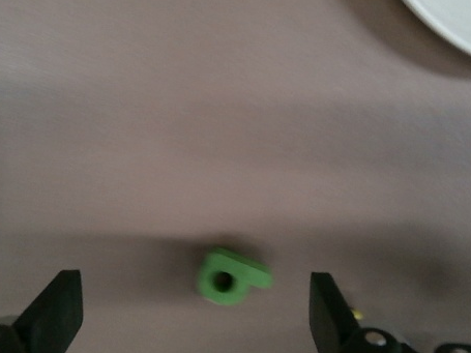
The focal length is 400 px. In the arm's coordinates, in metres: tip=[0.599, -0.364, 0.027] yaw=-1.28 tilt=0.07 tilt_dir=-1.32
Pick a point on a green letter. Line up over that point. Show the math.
Green letter: pixel (233, 275)
Going straight down, the gripper lands at: (195, 264)
Error right in the picture ≈ 0.018 m
Error up in the picture ≈ -0.004 m
Picture right, in the arm's axes = (cos(yaw), sin(yaw)) = (cos(-1.28), sin(-1.28)) = (0.287, -0.958)
Picture up, in the arm's axes = (-sin(yaw), cos(yaw)) = (0.958, 0.287)
Move = error right · picture right + error up · picture up = 0.018 · (0.287, -0.958) + (-0.004) · (0.958, 0.287) = (0.001, -0.018) m
Goal = tip + move = (0.599, -0.364) + (0.001, -0.018) = (0.600, -0.382) m
Distance to move = √(0.001² + (-0.018)²) = 0.018 m
Already lined up (within 0.02 m)? 0.018 < 0.02, so yes
